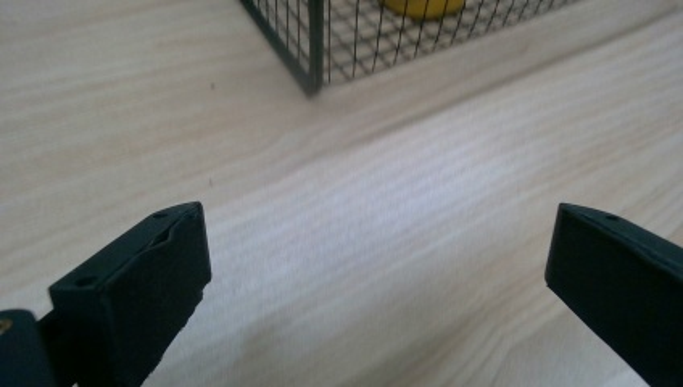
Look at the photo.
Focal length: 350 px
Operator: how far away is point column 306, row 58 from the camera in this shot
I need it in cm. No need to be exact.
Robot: 19 cm
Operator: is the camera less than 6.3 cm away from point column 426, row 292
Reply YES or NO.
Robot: NO
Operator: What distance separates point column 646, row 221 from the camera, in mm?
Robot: 146 mm
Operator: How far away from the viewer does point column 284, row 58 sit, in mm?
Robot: 192 mm
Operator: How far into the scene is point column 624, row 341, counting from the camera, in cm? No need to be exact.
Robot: 7 cm
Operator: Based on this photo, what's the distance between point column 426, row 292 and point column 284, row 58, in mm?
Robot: 142 mm
